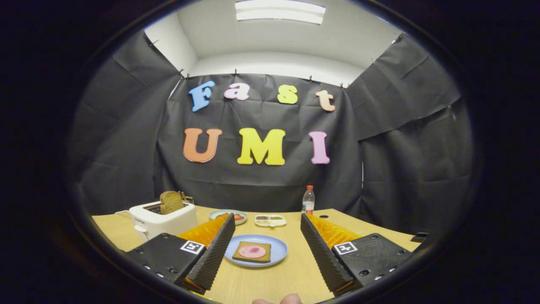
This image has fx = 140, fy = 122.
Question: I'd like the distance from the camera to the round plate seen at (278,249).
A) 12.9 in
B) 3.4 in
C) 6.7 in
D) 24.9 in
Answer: A) 12.9 in

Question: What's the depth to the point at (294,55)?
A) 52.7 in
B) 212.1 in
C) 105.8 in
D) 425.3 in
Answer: A) 52.7 in

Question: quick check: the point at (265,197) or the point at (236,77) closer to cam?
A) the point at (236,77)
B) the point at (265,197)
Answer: B) the point at (265,197)

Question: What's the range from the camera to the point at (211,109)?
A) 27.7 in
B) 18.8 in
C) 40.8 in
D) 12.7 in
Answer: C) 40.8 in

